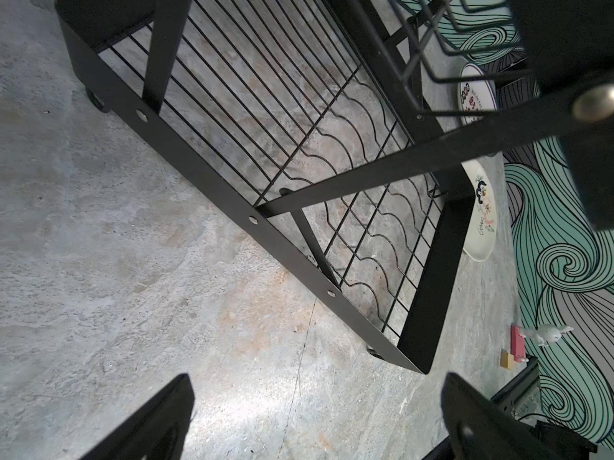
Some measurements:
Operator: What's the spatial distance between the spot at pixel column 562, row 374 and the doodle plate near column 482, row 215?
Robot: About 46.4 cm.
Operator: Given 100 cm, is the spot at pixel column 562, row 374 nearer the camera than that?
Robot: Yes.
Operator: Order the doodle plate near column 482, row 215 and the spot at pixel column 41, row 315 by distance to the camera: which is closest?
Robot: The spot at pixel column 41, row 315.
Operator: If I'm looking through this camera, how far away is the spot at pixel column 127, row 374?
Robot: About 19.8 cm.
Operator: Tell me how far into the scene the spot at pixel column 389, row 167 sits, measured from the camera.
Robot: About 10.6 cm.
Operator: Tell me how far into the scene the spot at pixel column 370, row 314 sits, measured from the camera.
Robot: About 34.2 cm.
